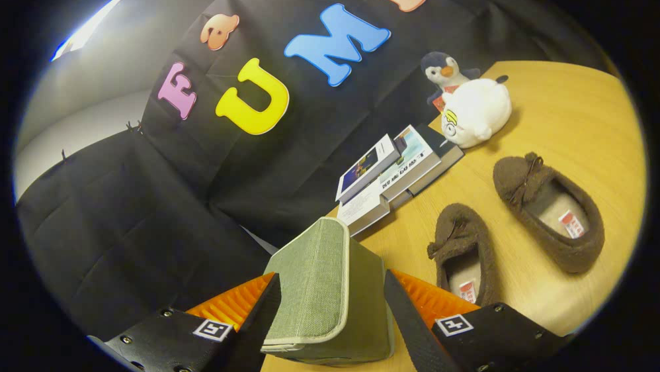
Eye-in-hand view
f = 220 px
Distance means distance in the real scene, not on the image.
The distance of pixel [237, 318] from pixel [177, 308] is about 34.0 in.
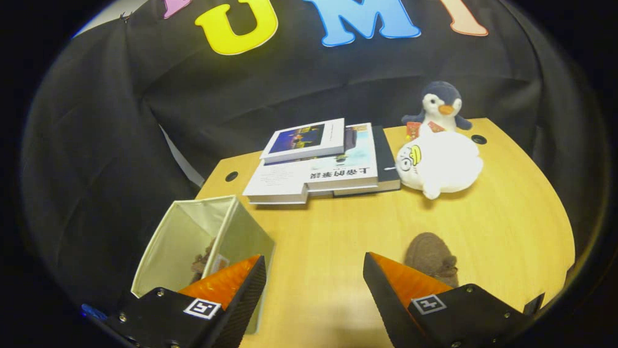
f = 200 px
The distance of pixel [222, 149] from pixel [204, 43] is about 23.0 in.
